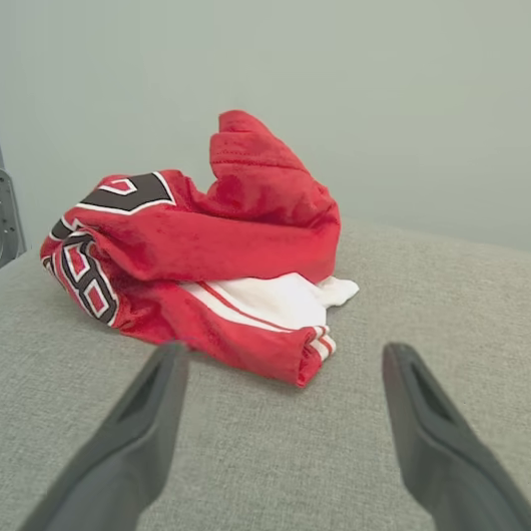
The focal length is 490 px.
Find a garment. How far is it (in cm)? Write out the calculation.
Location: (193, 266)
Opposite edges: (132, 175), (321, 364)
Size in pixels = sqrt((321 - 132)^2 + (364 - 175)^2) = 267 px
Physical size: about 15.1 cm
Distance = focal length * physical size / size in pixels = 490 * 15.1 / 267 = 27.7 cm
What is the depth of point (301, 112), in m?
0.69
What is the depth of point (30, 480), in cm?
20.2
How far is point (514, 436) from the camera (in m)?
0.24
